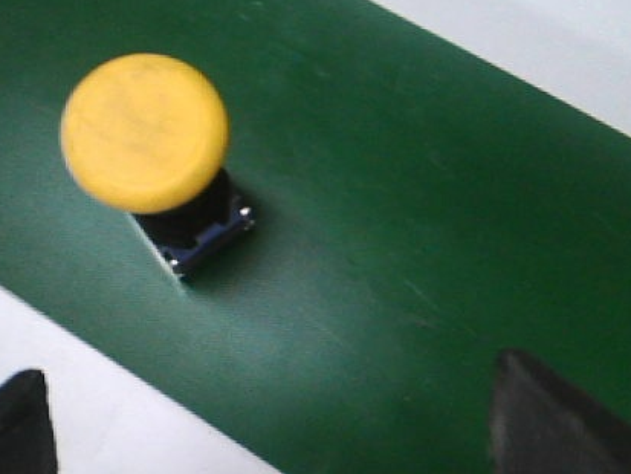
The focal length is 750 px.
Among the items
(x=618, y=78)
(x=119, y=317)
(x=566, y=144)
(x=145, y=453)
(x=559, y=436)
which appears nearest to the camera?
(x=559, y=436)

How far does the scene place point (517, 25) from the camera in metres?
0.34

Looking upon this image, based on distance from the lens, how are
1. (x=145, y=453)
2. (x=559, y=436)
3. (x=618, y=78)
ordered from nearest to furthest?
(x=559, y=436) → (x=145, y=453) → (x=618, y=78)

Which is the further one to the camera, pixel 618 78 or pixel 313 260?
pixel 618 78

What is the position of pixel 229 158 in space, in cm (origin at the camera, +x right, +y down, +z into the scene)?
(-2.8, -2.6, 24.2)

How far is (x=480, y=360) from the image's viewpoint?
0.760ft

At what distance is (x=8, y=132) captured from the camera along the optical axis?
0.783 ft

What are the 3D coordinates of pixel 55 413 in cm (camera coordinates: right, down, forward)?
(-9.9, 6.7, 28.5)

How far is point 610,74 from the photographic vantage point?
333mm

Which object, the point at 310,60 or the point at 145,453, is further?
the point at 145,453

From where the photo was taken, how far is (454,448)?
0.23m

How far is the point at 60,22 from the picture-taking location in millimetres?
249

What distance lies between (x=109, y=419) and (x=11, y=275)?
83 mm

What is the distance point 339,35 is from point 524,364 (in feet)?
0.55

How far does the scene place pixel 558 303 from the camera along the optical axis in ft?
0.78

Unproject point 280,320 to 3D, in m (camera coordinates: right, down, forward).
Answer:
(-0.011, 0.025, 0.230)

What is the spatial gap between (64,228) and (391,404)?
4.48 inches

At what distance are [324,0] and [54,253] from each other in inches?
4.84

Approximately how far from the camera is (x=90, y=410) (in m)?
0.29

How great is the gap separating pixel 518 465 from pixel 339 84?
0.541ft

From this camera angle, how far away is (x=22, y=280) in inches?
8.98

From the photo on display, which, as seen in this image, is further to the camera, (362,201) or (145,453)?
(145,453)
